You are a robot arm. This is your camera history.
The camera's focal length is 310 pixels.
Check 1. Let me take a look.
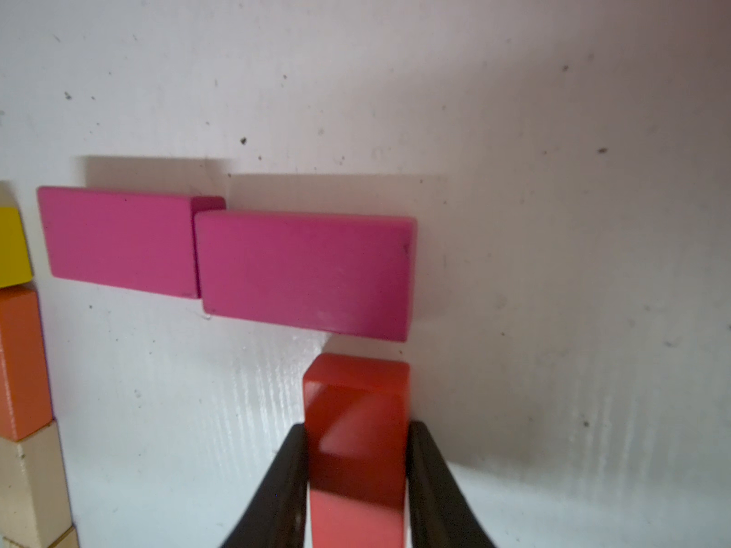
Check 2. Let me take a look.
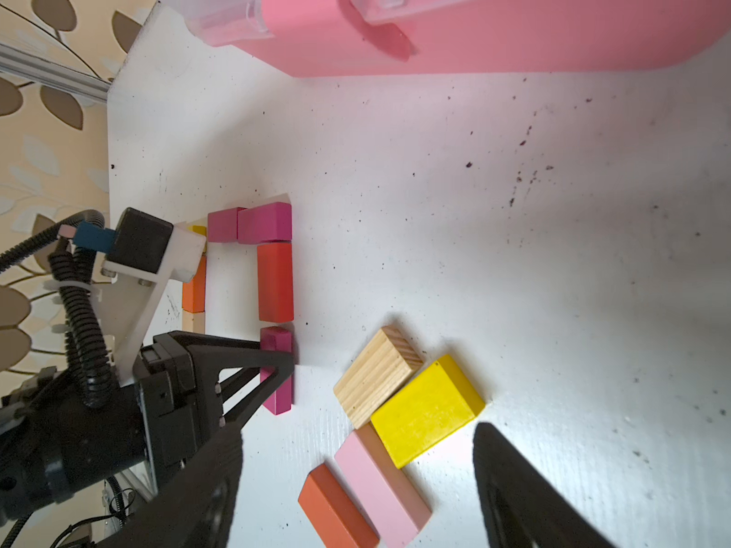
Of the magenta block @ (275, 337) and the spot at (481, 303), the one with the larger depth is the magenta block @ (275, 337).
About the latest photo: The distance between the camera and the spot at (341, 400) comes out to 7.8 inches.
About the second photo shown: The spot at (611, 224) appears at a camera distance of 5.1 inches.
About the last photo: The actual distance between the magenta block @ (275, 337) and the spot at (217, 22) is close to 7.6 inches.
